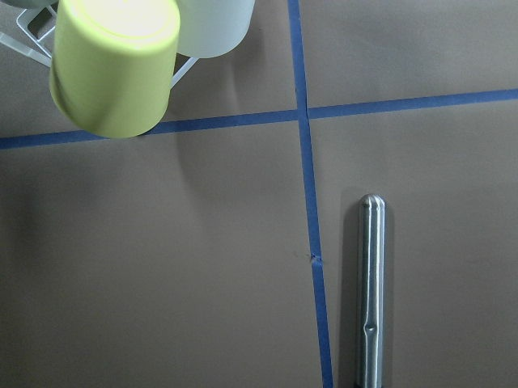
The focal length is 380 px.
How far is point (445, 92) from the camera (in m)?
0.34
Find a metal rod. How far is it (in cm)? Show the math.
Location: (371, 244)
Endpoints: (359, 290), (383, 291)
Size in the image = √((383 - 359)² + (291 - 290)²) = 24 px
Actual size ≈ 2.1 cm
Depth = focal length · actual size / size in the image = 380 · 2.1 / 24 = 33.2 cm
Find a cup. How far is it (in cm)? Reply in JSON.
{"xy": [114, 54], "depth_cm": 18.5}
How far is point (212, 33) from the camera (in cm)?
23.1
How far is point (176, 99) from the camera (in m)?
0.34
